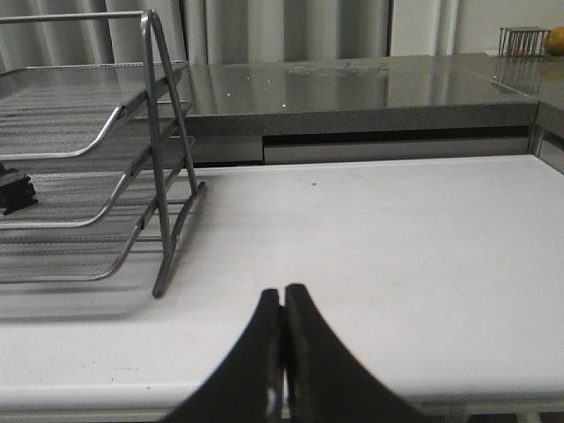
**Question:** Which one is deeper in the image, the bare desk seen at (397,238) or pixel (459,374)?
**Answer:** The bare desk seen at (397,238)

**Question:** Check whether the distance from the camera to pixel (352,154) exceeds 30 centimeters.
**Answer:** Yes

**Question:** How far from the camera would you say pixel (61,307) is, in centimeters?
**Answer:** Approximately 43.4 centimeters

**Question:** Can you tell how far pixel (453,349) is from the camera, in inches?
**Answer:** Approximately 14.3 inches

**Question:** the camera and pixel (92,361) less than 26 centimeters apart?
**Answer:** No

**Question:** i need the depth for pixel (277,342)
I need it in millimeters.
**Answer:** Approximately 84 millimeters

